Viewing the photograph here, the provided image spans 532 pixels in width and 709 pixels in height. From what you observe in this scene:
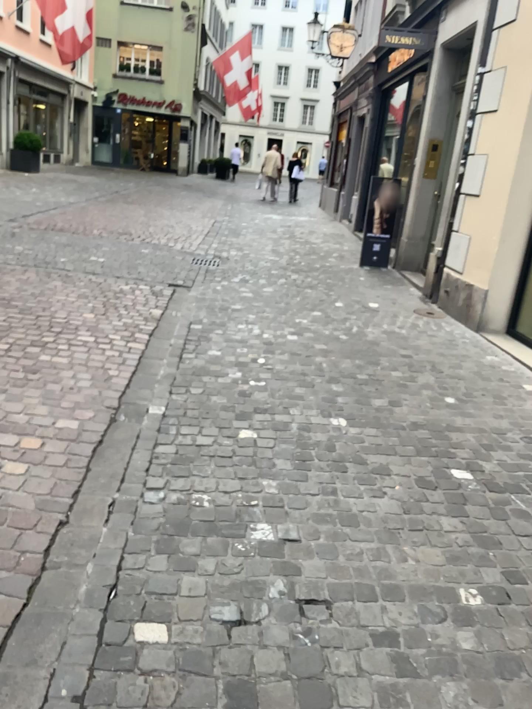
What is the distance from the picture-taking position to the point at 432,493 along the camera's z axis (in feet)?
8.77

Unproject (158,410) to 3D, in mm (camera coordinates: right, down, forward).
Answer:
(-587, 347, 3262)

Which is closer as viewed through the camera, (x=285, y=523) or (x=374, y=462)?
(x=285, y=523)

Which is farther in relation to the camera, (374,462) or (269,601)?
(374,462)

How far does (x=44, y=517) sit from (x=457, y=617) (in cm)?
150

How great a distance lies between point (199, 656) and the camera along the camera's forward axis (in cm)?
168

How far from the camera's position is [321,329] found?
193 inches

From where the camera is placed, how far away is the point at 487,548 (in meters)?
2.31

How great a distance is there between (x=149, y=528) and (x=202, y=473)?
1.57ft

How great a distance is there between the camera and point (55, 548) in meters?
2.08

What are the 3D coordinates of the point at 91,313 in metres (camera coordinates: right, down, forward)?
(-1.34, -0.26, 4.59)

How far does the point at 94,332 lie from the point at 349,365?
72.2 inches

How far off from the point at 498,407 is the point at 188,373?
78.4 inches

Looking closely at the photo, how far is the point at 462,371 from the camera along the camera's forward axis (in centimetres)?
449

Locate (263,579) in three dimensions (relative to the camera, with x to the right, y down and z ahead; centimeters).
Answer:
(-1, 79, 202)

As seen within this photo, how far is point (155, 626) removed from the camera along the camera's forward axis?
5.83 feet

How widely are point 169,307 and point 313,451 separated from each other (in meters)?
2.37

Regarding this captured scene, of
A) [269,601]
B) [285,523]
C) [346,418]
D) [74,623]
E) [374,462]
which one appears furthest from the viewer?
[346,418]

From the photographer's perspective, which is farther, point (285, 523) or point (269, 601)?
point (285, 523)

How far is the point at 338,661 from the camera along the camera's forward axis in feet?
5.58

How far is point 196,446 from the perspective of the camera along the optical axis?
2.92 metres

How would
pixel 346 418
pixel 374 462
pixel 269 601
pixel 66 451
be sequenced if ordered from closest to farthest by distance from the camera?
pixel 269 601
pixel 66 451
pixel 374 462
pixel 346 418

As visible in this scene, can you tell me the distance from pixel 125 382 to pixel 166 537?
152 cm
